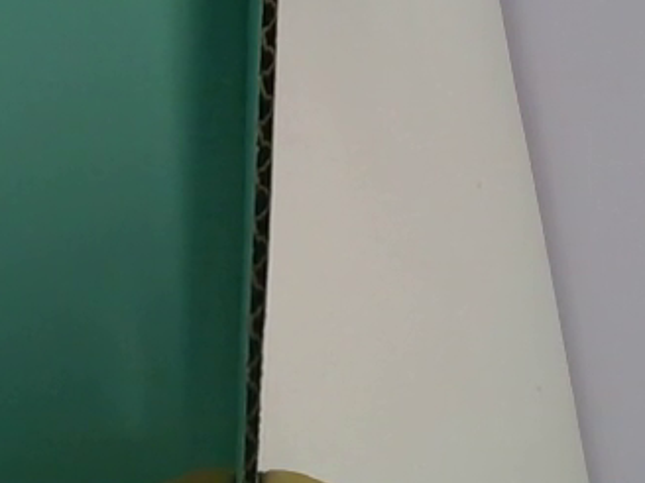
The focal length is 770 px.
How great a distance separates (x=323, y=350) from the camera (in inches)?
11.02

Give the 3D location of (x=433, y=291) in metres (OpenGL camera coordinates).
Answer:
(0.052, -0.024, -0.372)

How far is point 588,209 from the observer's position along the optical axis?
21.09 inches

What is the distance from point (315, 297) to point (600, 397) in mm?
350

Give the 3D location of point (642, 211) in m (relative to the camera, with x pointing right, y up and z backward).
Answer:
(0.206, 0.020, -0.518)

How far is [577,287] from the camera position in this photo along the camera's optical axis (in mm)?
550

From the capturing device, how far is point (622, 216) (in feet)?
1.72

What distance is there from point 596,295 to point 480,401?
178 mm

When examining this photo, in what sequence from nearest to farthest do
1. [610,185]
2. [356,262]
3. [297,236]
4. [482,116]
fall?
[297,236], [356,262], [482,116], [610,185]

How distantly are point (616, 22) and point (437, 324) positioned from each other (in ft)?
0.84

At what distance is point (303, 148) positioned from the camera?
28.5 cm

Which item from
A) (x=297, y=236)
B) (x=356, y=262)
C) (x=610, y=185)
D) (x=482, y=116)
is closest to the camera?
(x=297, y=236)

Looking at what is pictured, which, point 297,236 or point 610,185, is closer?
point 297,236

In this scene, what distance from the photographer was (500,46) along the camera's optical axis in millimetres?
512

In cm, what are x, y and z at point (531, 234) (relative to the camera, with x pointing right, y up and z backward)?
(13.6, 0.5, -52.0)

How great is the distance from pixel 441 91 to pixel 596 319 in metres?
0.23

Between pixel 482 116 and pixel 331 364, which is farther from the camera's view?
pixel 482 116

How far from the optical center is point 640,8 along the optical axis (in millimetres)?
492

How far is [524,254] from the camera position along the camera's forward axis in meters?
0.50

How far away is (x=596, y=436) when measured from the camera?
0.56 metres

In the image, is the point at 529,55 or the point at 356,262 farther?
the point at 529,55

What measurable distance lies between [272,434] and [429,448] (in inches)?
4.77

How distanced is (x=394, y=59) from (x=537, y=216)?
21.8 centimetres
